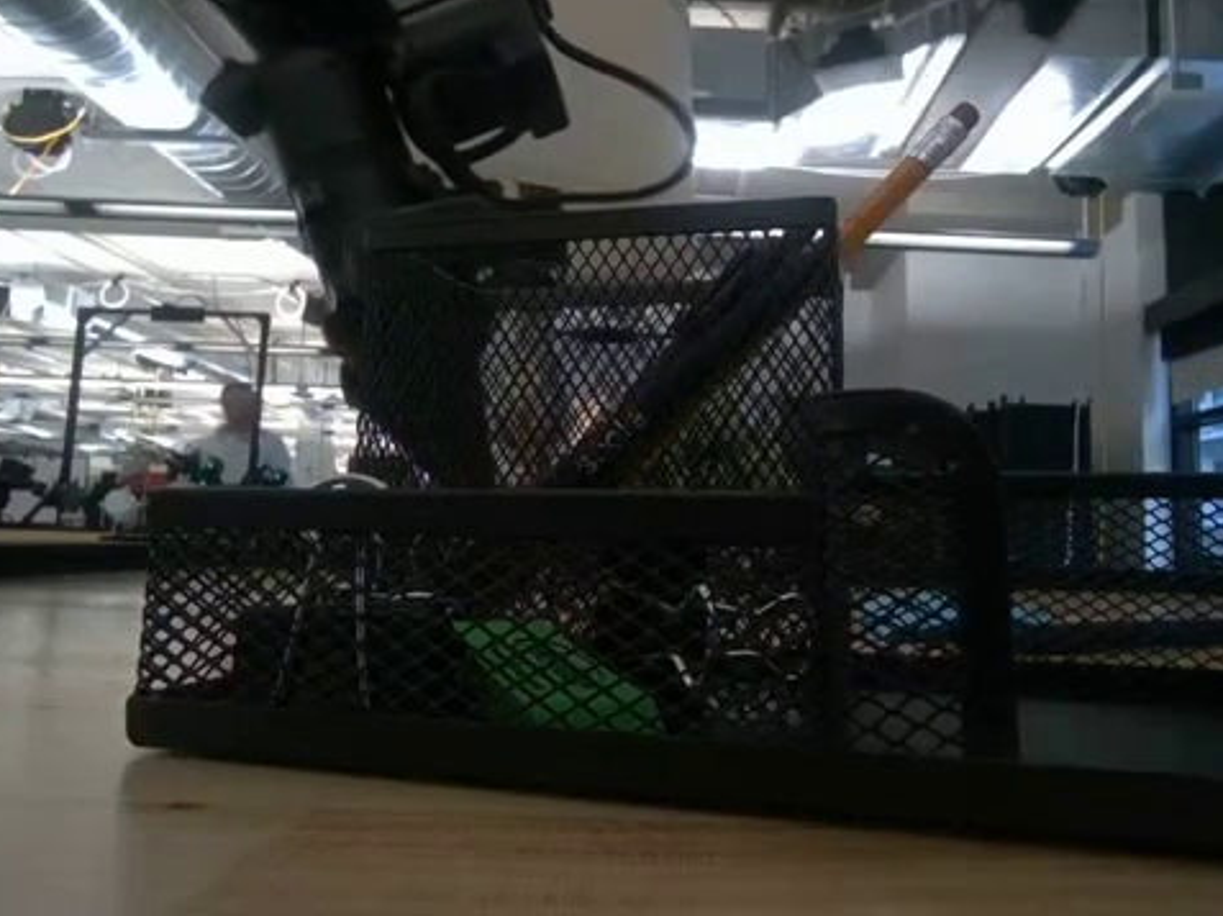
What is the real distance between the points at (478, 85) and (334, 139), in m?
0.065
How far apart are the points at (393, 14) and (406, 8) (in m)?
0.018
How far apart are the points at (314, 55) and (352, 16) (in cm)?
2.7
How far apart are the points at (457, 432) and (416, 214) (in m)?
0.094
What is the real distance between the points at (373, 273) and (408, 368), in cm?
6.2
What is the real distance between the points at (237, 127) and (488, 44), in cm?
13.0
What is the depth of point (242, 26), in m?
0.372
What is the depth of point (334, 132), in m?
0.354
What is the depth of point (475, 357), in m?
0.350
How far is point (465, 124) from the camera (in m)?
0.377
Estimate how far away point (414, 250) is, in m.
0.290
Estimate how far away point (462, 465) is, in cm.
35.2
